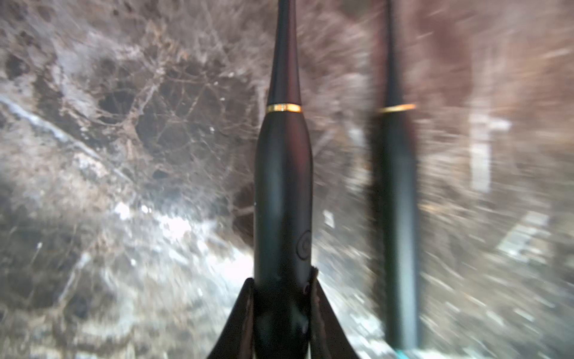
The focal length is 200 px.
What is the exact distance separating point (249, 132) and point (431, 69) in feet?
0.37

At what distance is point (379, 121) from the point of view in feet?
0.39

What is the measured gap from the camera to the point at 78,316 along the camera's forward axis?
11.1 centimetres

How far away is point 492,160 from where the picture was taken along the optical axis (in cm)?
13.4

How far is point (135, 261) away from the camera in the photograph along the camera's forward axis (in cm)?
11.1

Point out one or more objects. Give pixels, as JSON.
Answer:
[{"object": "black electric toothbrush", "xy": [284, 187]}]

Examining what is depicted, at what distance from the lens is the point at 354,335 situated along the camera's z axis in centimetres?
13.8

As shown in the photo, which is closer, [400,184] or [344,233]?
[400,184]

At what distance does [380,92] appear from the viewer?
11.5 centimetres

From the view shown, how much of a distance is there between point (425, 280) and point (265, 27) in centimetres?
18.2

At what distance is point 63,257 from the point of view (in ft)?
0.35

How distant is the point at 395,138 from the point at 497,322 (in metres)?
0.18

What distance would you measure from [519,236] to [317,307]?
0.18m

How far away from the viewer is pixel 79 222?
0.341ft

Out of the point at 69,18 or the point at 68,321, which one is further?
the point at 68,321

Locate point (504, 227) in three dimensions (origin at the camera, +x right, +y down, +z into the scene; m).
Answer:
(0.160, 0.036, 0.144)

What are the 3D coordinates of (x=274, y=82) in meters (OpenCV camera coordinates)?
(-0.003, -0.033, 0.076)
